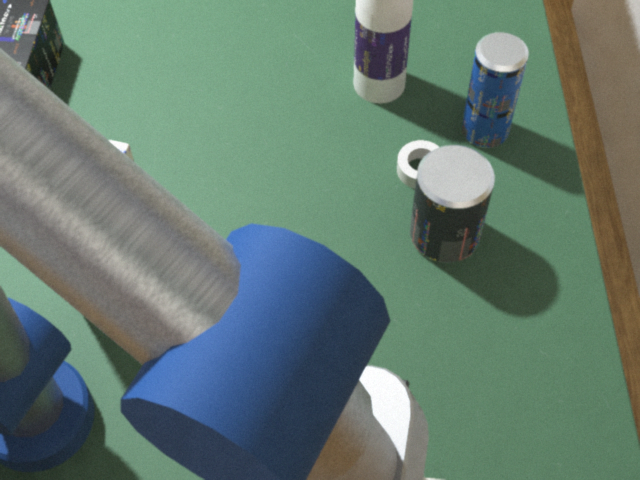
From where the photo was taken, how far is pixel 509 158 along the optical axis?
3.513ft

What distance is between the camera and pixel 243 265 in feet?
1.271

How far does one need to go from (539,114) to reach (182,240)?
798mm

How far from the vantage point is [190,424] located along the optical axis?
14.08 inches

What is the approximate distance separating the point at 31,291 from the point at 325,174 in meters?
0.333

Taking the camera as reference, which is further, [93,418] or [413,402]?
[93,418]

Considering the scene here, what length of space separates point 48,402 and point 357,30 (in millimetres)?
498

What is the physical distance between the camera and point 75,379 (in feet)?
2.956

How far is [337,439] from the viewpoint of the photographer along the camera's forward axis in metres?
0.419

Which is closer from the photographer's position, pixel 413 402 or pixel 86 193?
pixel 86 193

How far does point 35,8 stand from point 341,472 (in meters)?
0.822

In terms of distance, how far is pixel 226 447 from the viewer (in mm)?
359

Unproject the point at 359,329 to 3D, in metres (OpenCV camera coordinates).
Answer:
(0.016, 0.036, 0.389)

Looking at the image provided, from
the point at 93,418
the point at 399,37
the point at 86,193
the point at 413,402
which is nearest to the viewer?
the point at 86,193

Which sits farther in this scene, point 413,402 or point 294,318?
point 413,402

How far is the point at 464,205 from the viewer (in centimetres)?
91.0

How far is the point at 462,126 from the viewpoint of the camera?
108.1 cm

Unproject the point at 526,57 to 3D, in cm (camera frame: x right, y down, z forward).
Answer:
(20.7, -18.3, 97.4)

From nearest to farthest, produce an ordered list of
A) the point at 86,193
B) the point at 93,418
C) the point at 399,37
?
the point at 86,193 → the point at 93,418 → the point at 399,37

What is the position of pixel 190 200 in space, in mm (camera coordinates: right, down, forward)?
(-140, -43, 1046)

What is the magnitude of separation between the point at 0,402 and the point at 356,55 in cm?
53.8

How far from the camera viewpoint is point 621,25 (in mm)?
1778

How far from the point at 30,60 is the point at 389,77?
39.5 centimetres
